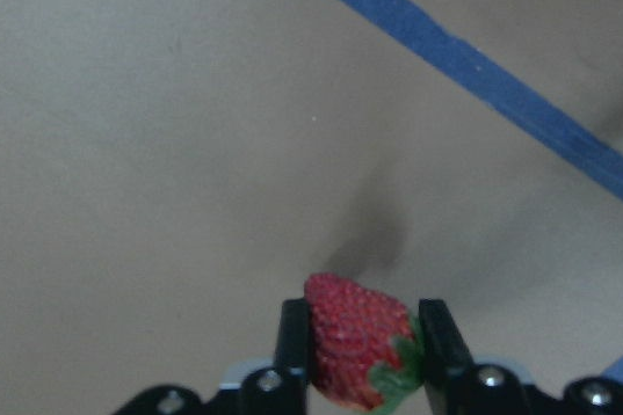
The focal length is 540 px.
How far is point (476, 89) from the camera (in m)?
0.142
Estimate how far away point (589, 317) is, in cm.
16.8
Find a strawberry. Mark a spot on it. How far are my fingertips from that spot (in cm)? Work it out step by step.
Where the fingertips would meet: at (364, 334), depth ≈ 16.0 cm
Strawberry: at (366, 370), depth ≈ 13.6 cm
Forward = object depth − fingertip depth = 13.6 − 16.0 = -2.4 cm
Right of the fingertips ≈ -0.1 cm
Down from the fingertips ≈ 0.0 cm
Total distance = √(forward² + right² + down²) = √((-2.4)² + (-0.1)² + 0.0²) = 2.4 cm
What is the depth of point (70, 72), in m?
0.144
